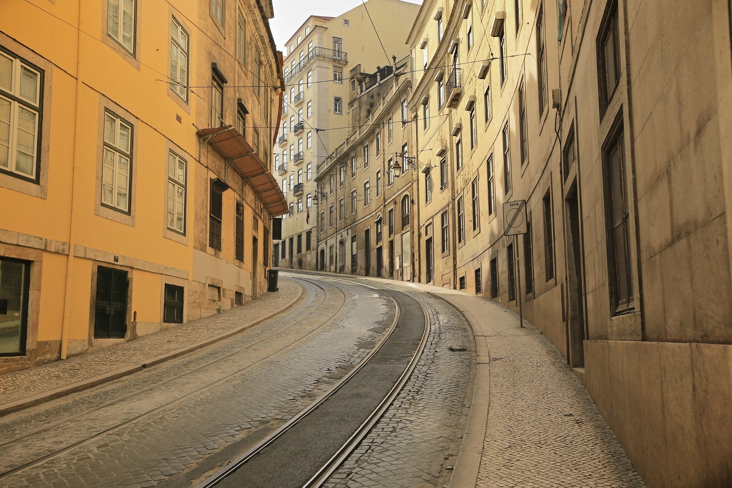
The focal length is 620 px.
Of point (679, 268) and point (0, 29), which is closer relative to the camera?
point (679, 268)

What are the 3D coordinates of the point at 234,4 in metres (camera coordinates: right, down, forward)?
(-4.68, -8.53, 22.02)

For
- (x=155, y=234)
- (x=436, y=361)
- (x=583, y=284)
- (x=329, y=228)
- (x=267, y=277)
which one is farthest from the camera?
(x=329, y=228)

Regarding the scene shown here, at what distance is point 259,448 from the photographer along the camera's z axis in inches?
261

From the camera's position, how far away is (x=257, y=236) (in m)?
26.1

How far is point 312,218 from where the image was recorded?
56969 mm

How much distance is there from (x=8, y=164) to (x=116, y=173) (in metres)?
3.23

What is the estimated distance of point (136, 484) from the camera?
18.1ft

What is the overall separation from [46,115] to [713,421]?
11140mm

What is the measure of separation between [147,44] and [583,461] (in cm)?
1344

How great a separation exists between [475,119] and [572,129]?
623 inches

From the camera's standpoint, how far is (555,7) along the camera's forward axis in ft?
39.1

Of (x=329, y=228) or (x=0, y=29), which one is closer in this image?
(x=0, y=29)

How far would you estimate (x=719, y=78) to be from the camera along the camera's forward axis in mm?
3627

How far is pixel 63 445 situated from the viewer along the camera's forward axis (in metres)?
6.65

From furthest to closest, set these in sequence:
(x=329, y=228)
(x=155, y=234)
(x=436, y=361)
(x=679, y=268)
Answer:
(x=329, y=228)
(x=155, y=234)
(x=436, y=361)
(x=679, y=268)

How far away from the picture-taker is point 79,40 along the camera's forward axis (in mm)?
11945

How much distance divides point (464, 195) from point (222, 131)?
12118 millimetres

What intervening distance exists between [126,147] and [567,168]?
942 cm

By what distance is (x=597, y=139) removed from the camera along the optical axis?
759 cm

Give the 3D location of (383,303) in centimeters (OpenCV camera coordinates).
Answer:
(62, 209, 2183)

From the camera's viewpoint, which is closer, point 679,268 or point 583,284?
point 679,268

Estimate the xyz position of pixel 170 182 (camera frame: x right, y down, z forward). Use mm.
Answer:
(-5047, -1589, 16000)
